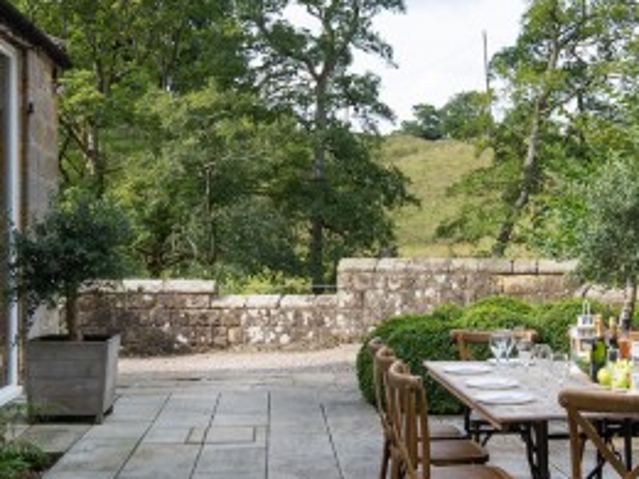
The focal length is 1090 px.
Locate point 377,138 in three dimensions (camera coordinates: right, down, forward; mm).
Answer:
(997, -1753, 18595)

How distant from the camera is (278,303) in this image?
12151mm

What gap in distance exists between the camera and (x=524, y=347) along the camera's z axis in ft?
19.1

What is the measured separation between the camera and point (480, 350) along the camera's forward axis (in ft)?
26.7

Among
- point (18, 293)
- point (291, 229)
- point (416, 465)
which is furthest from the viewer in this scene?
point (291, 229)

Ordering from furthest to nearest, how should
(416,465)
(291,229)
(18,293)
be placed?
1. (291,229)
2. (18,293)
3. (416,465)

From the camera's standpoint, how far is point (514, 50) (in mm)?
18853

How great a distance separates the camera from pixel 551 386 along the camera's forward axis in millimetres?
5032

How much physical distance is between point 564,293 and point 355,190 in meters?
7.09

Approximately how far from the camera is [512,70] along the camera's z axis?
1861cm

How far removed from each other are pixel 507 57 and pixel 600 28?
168cm

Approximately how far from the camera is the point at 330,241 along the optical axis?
18.2 metres

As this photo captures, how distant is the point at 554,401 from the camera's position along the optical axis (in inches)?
179

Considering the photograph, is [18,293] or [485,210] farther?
[485,210]

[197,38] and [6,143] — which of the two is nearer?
[6,143]

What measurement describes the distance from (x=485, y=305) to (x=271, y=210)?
7.66m

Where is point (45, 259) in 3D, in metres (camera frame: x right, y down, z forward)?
(-1.85, 0.12, 7.40)

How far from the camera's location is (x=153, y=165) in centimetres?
1606

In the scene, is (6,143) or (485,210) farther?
(485,210)

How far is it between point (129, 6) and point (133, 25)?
0.33 meters

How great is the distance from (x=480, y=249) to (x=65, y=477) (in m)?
14.0

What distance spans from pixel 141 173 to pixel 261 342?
4868mm

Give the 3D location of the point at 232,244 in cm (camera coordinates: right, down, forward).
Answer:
(-126, 5, 1580)
